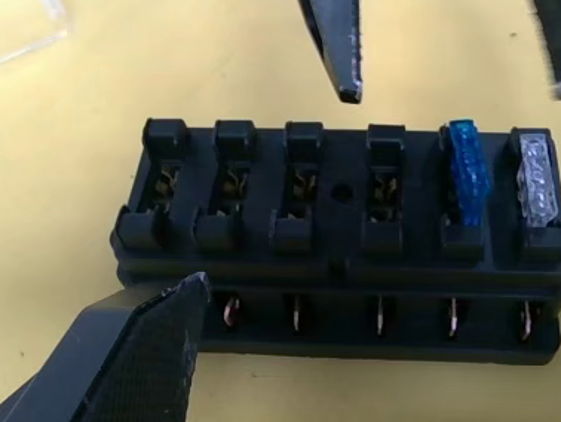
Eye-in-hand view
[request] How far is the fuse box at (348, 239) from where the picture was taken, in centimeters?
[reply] It's roughly 11.3cm from the lens.
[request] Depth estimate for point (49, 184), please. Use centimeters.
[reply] I'd estimate 15.9cm.
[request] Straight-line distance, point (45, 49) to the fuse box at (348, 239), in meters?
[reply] Straight line: 0.128m.
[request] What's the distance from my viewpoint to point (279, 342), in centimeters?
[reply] About 12.2cm.
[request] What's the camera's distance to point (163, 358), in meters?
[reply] 0.081m.
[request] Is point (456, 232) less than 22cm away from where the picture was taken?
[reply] Yes.
